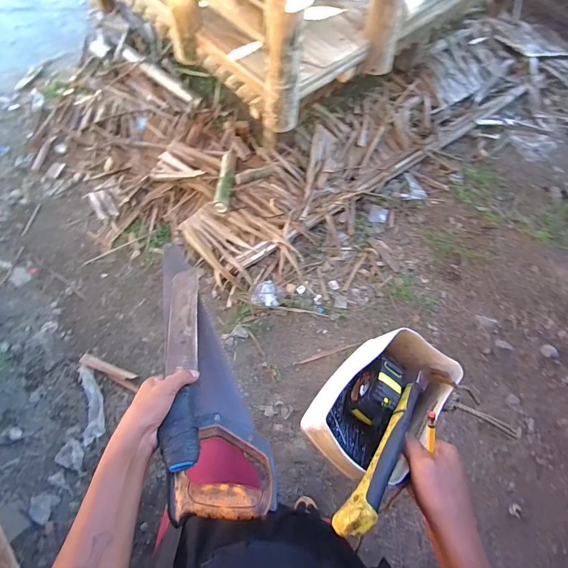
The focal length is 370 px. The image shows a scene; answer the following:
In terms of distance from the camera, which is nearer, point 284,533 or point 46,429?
point 284,533

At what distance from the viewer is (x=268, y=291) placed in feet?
5.378

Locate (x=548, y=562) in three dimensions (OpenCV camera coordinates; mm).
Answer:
(898, 944, 1244)

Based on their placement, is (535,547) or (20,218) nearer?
(535,547)

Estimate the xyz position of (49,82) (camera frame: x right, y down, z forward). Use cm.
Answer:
(-131.7, -113.0, 205.7)

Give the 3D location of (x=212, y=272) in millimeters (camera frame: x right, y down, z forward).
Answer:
(-332, -53, 1704)

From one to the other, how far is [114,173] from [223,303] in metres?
0.879

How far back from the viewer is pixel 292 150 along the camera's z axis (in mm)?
1902

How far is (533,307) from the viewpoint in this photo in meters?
1.695

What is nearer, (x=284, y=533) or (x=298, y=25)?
(x=284, y=533)

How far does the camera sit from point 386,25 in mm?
1097

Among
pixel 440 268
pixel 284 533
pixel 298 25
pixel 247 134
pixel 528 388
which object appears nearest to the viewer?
pixel 284 533

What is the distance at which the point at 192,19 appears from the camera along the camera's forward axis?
1106mm

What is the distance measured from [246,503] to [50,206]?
1.882 m

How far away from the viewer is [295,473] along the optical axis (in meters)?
1.363

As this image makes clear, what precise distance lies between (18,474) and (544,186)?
2778 millimetres

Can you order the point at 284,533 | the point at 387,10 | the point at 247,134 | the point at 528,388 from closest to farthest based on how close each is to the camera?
the point at 284,533, the point at 387,10, the point at 528,388, the point at 247,134

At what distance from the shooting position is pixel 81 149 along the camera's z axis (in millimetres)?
1904

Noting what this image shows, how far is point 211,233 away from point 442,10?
1.245 m

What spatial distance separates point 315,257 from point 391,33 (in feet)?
3.047

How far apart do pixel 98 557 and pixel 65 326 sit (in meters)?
1.428

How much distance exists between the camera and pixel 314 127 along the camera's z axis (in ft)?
6.452

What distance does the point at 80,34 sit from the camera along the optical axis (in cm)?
223.9
